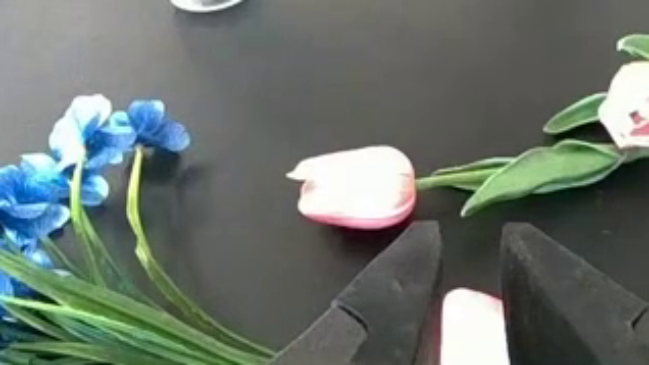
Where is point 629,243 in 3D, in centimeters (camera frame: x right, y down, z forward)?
(11.8, 2.4, 24.3)

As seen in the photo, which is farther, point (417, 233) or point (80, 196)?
point (80, 196)

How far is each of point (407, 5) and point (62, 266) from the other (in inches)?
8.87

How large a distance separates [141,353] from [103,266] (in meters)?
0.058

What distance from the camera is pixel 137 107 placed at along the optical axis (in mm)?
305

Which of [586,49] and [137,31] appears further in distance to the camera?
[137,31]

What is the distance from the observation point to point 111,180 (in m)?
0.312

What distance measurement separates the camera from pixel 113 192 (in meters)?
0.307

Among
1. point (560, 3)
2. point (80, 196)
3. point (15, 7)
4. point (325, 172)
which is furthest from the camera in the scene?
point (15, 7)

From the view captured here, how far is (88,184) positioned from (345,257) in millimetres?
120

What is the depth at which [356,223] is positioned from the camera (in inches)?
10.07

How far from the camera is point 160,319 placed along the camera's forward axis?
0.741 ft

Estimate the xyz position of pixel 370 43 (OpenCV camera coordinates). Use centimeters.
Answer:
(2.5, -7.5, 35.4)

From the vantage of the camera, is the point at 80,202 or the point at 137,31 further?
the point at 137,31

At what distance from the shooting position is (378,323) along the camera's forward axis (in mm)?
70

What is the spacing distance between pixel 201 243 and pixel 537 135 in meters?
0.153

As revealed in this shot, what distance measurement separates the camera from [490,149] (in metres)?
0.289

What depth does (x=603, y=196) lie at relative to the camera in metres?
0.260

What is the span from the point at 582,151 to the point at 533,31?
0.107m

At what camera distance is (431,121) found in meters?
0.307

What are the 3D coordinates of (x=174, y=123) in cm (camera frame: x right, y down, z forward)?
(-6.7, -2.8, 31.2)

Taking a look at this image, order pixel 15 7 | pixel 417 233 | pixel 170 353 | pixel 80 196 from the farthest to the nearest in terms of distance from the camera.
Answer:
pixel 15 7
pixel 80 196
pixel 170 353
pixel 417 233

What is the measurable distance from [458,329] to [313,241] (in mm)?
83
